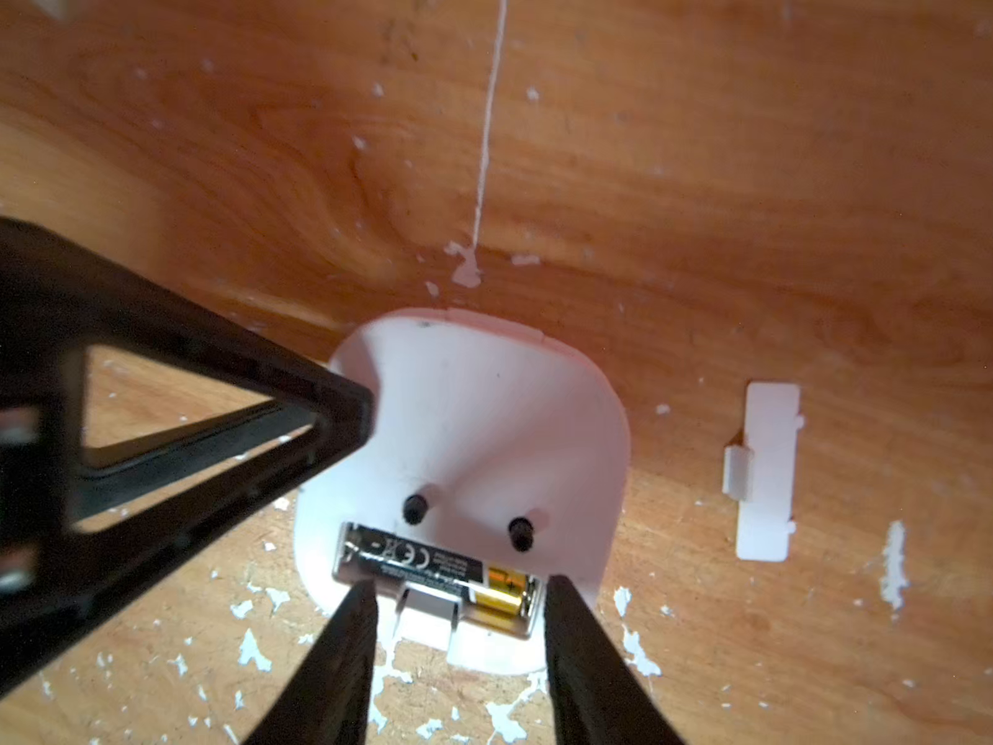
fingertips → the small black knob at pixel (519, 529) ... 25 mm.
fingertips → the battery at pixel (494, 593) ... 24 mm.
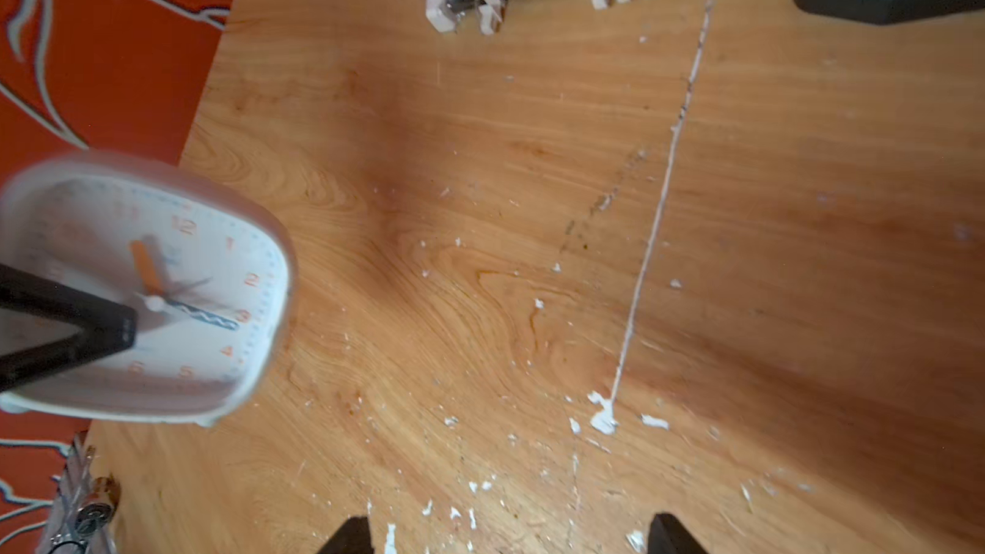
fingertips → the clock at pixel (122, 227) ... 195 mm.
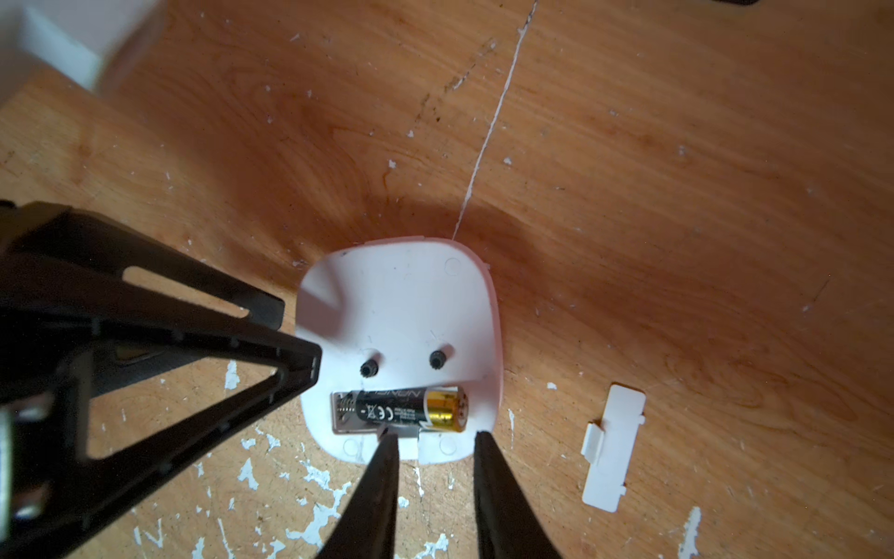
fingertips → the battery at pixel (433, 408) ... 26 mm.
